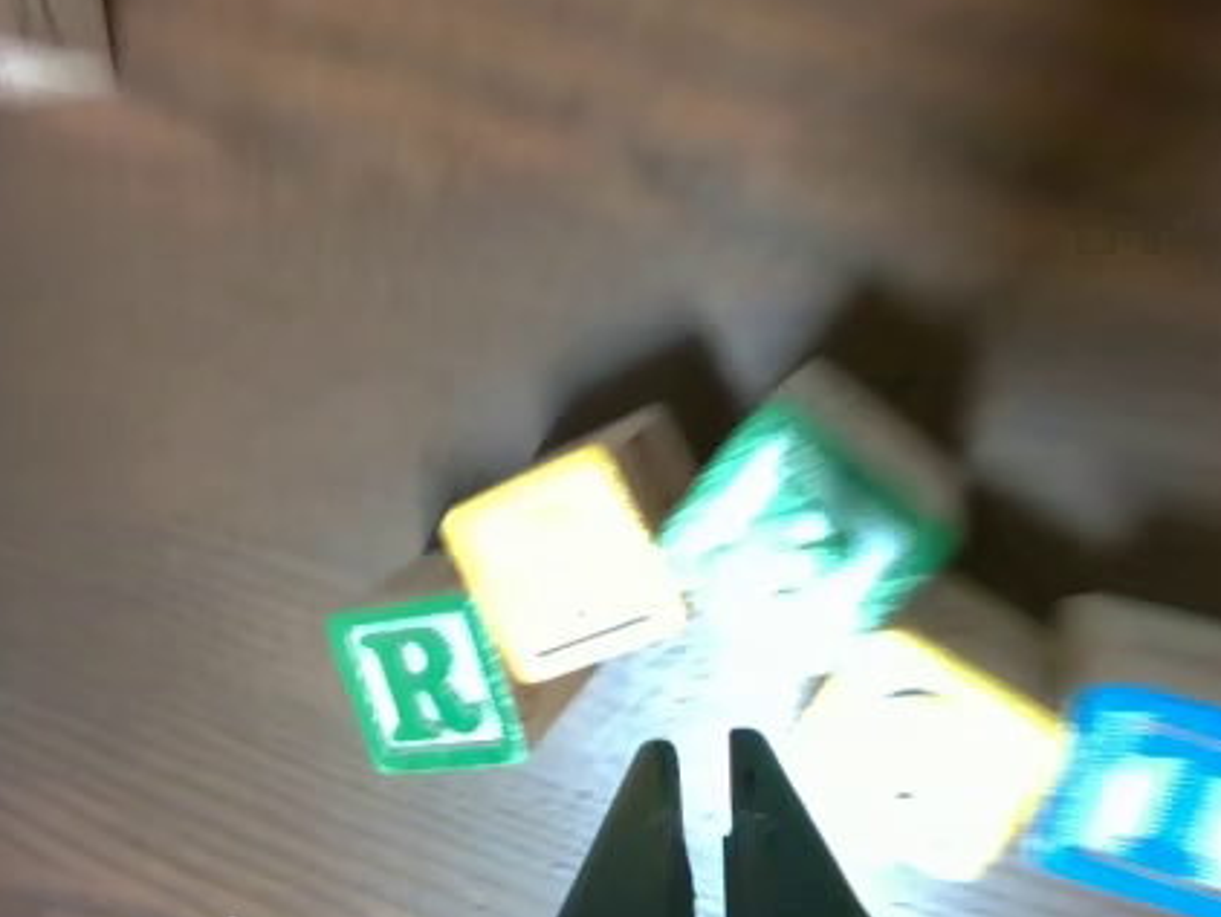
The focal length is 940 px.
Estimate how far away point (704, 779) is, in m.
0.175
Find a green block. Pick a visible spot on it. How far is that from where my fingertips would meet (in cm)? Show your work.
Where the fingertips would meet: at (674, 814), depth ≈ 9.5 cm
Green block: at (418, 660), depth ≈ 15.0 cm
Ahead = object depth - fingertip depth = 15.0 - 9.5 = 5.5 cm
Right of the fingertips ≈ -4.1 cm
Down from the fingertips ≈ -0.4 cm
Straight-line distance = sqrt(ahead^2 + right^2 + down^2) = sqrt(5.5^2 + (-4.1)^2 + (-0.4)^2) = 6.9 cm
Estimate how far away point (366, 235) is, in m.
0.167
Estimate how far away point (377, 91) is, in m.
0.160
